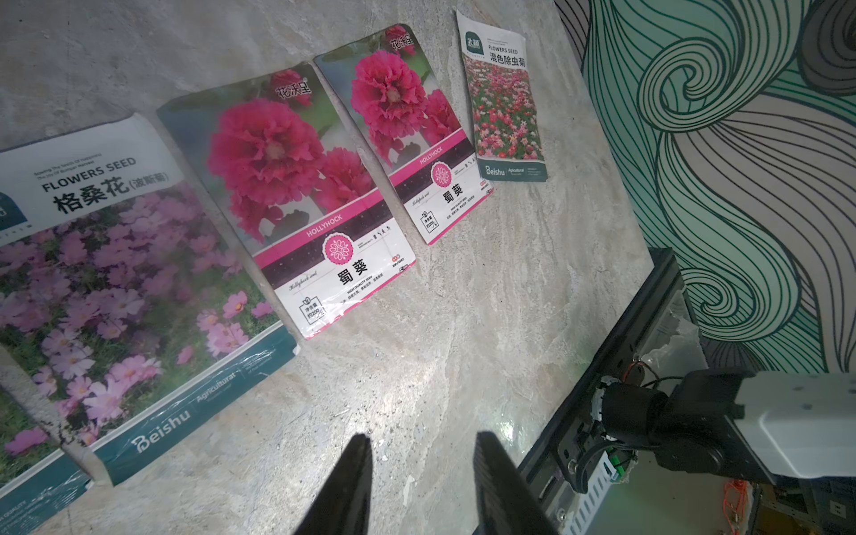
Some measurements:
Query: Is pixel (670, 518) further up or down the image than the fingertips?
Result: Down.
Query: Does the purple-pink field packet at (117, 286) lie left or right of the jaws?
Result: Left.
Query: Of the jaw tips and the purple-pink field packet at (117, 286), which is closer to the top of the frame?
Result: The purple-pink field packet at (117, 286).
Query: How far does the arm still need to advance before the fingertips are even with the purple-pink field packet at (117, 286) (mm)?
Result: 91 mm.
